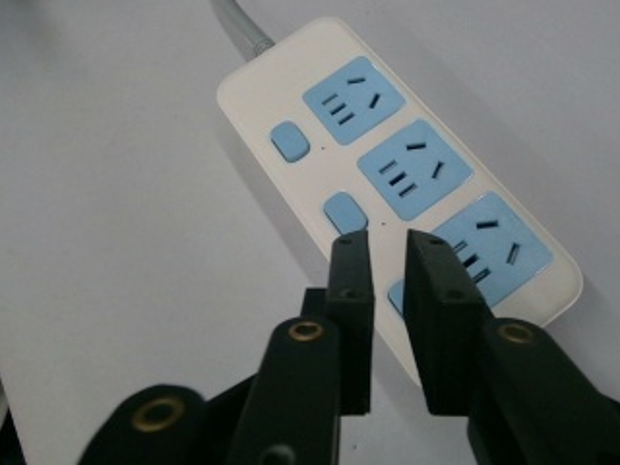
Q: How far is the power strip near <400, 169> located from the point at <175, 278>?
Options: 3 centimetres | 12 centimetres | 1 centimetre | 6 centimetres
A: 12 centimetres
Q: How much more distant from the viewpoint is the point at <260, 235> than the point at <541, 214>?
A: 3 centimetres
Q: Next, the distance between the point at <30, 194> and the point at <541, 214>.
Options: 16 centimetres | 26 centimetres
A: 26 centimetres
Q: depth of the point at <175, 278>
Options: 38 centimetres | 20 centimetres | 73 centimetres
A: 20 centimetres
